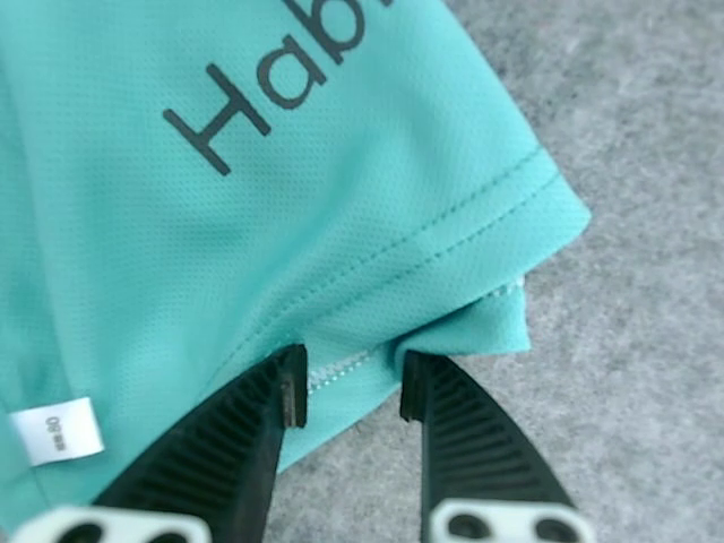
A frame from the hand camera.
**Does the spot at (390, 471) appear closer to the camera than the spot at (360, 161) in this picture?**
No.

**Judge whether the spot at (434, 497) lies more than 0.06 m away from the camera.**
Yes.

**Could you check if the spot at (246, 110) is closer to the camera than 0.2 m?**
Yes.

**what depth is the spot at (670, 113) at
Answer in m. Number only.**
0.117

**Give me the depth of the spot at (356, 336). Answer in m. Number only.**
0.119

